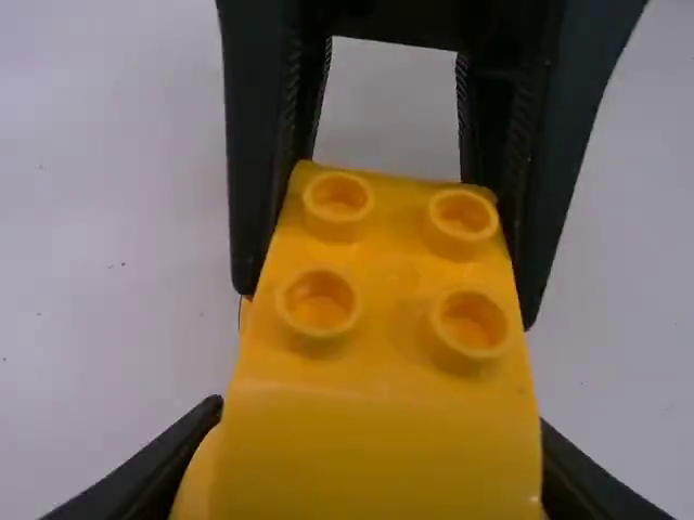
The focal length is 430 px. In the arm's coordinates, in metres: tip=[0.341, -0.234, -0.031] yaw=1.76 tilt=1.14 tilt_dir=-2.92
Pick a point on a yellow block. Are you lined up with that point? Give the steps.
Yellow block: pixel (382, 401)
Spot straight below the gripper: (358, 417)
Gap right in the image ≈ 0.007 m
Gap up in the image ≈ -0.013 m, ignoring height (the point only appears above the landing spot because of the viewpoint)
Image right, in the arm's axes = (cos(yaw), sin(yaw)) = (cos(1.76), sin(1.76)) = (-0.188, 0.982)
Image up, in the arm's axes = (-sin(yaw), cos(yaw)) = (-0.982, -0.188)
Move = gap right × image right + gap up × image up = 0.007 × (-0.188, 0.982) + (-0.013) × (-0.982, -0.188) = (0.011, 0.009) m
Target = tip + move = (0.341, -0.234) + (0.011, 0.009) = (0.352, -0.225) m
Distance to move = √(0.011² + 0.009²) = 0.014 m
Lined up (within 0.02 m)? 0.014 < 0.02, so yes
